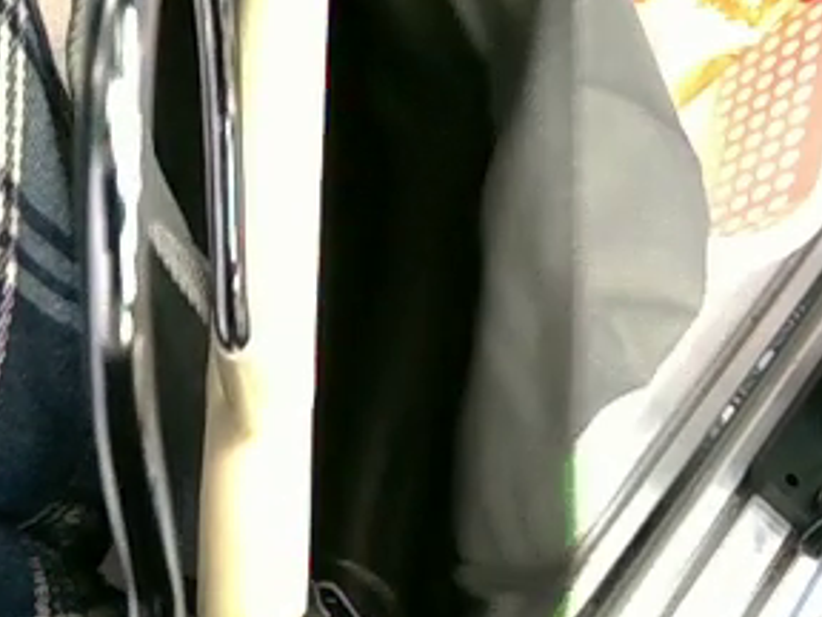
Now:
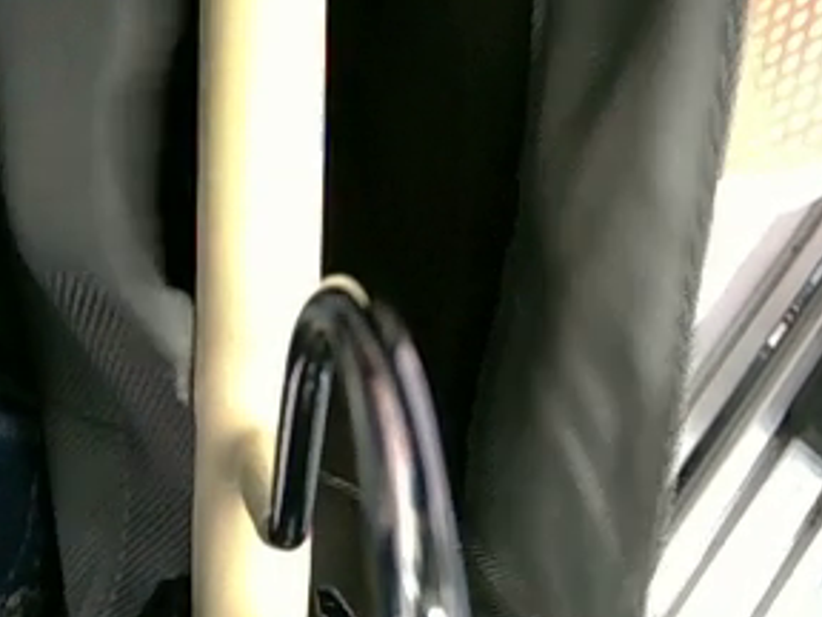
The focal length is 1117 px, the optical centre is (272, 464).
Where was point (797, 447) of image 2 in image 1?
[757, 504]
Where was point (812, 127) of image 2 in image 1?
[773, 196]
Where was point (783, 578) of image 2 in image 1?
out of view
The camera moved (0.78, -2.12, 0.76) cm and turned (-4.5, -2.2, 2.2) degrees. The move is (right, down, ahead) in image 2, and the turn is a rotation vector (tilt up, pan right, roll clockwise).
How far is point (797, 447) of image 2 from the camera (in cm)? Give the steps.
Same point in image 1: (757, 504)
Lens distortion: small
With the camera's turn undone = (757, 504) rotated by (4.5, 2.2, -2.2) degrees = (809, 396)
Parallax in y = 396 - 447 = -51 px
Pixels from centre = 396 - 464 = -68 px
Depth = (focal length * move down - pixels from centre * move ahead) / parallax = (1117 * (-2.12) - (-68) * 0.76) / (-51) = (-2368.04 - (-51.68)) / (-51) = -2316.36 / (-51) = 45.4 cm
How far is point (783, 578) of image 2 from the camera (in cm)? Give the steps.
Same point in image 1: out of view, so can't triangulate
Estimated depth ~ 44.0 cm
